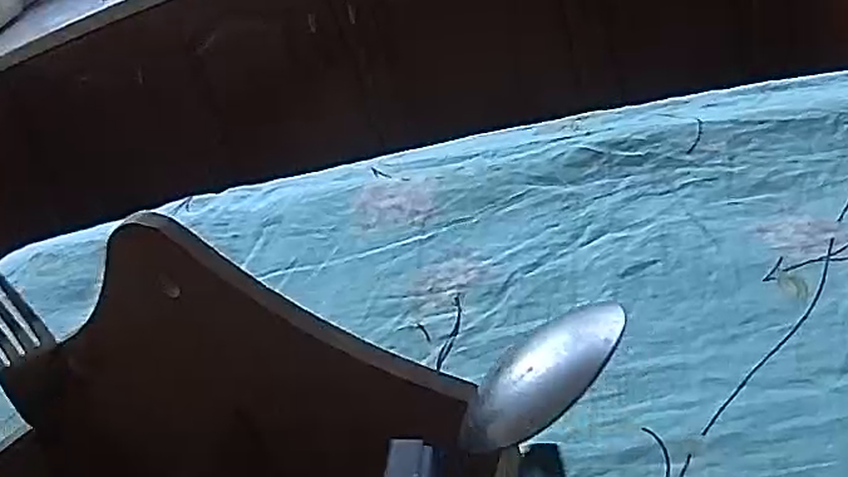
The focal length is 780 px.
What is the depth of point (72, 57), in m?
1.272
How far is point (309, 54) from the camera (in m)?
1.245
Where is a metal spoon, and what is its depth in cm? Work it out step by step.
Pixel: (541, 374)
Endpoints: (466, 451), (614, 304)
Apparent size = √((614 - 466)² + (451 - 304)²) = 209 px
Physical size ≈ 3.6 cm
Distance from the camera = focal length · physical size / apparent size = 780 · 3.6 / 209 = 13.4 cm
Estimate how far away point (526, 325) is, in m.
0.369
